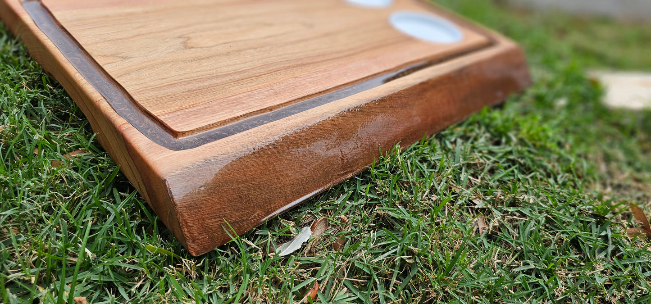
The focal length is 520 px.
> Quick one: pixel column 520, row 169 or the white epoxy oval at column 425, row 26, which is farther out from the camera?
The white epoxy oval at column 425, row 26
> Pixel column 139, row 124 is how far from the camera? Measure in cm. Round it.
29 cm
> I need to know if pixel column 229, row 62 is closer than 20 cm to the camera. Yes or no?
No
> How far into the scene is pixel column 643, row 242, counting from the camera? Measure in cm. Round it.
34 cm
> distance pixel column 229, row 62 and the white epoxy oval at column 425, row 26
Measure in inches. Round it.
8 in
